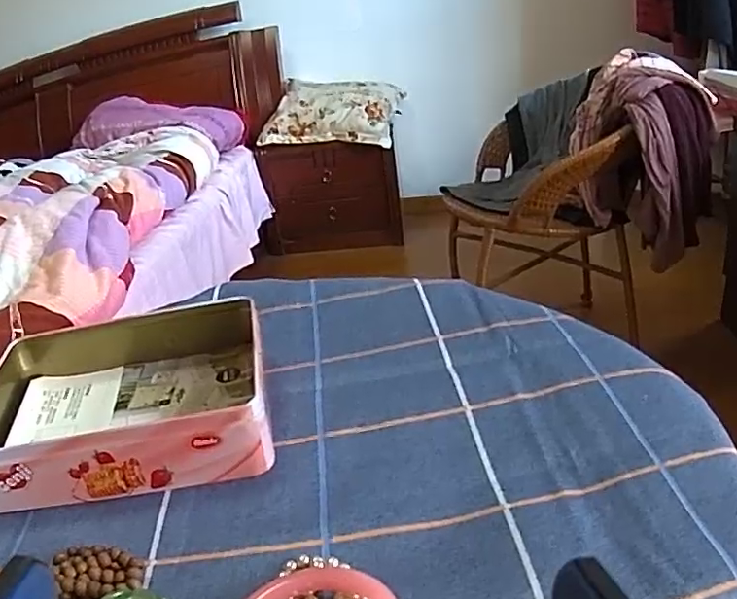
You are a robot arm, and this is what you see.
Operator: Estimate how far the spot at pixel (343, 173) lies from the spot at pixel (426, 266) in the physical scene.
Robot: 1.6 ft.
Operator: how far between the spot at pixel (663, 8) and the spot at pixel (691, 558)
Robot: 7.6 ft.
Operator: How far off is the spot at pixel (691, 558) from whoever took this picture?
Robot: 0.7 ft.
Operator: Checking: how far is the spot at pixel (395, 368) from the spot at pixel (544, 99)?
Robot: 4.5 ft.
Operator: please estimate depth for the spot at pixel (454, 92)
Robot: 8.2 ft.
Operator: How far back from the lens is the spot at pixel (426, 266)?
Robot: 7.1 ft.
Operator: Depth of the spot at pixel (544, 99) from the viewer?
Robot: 5.1 ft.
